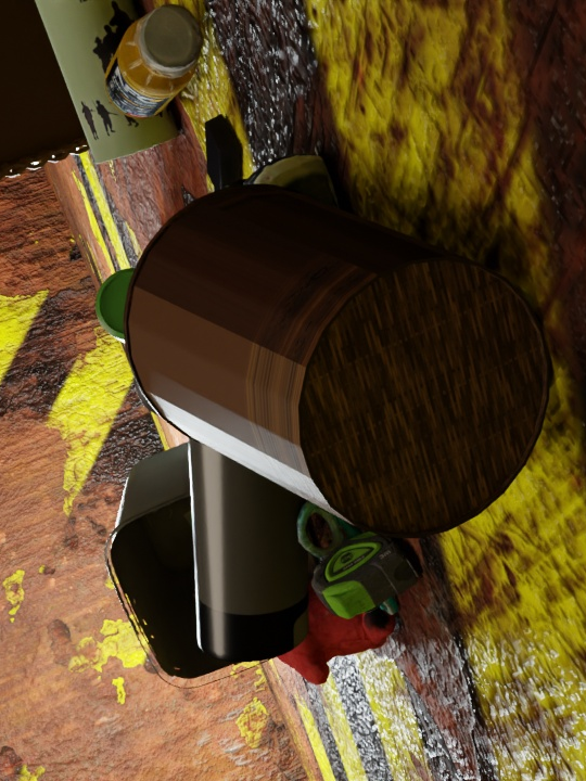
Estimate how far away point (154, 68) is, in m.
0.666
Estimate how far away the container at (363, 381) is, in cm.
41.6
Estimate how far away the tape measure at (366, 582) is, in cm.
66.9
